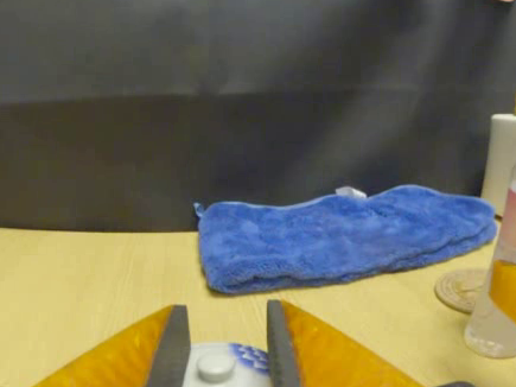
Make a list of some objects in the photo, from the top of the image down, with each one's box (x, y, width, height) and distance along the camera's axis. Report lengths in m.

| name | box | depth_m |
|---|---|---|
| blue towel | [197, 185, 300, 108] | 0.393 |
| round wooden coaster | [434, 268, 54, 45] | 0.281 |

